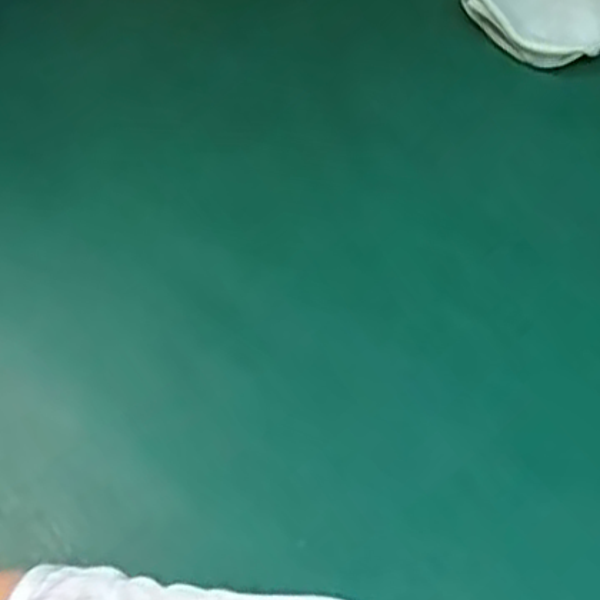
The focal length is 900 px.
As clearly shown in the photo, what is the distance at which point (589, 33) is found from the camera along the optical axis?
504 millimetres

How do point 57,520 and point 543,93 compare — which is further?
point 543,93

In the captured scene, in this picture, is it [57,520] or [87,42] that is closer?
[57,520]

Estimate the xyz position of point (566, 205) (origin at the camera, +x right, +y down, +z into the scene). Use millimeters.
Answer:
(134, -48, 444)

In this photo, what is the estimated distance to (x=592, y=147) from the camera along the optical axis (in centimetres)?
46.5

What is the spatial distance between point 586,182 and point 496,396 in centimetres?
13.4

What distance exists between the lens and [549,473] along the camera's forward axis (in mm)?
370

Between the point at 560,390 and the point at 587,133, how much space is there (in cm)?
15.8

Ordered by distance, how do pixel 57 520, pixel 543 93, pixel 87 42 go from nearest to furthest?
pixel 57 520 → pixel 543 93 → pixel 87 42

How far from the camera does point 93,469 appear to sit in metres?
0.376

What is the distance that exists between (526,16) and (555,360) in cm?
22.6

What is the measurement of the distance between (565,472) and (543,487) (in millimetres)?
12

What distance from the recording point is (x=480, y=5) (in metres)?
0.508

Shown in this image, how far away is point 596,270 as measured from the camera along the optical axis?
1.381ft

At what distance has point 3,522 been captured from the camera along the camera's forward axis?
1.209 feet

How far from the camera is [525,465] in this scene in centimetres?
37.2

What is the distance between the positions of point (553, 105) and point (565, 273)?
11.6 centimetres

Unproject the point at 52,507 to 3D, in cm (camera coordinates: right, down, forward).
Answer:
(-9.8, 8.2, 37.1)

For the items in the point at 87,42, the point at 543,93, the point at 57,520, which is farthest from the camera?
the point at 87,42

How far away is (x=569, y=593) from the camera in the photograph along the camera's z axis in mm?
345

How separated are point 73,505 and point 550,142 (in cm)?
29.5

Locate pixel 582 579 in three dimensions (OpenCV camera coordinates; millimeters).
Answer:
(109, 107, 347)
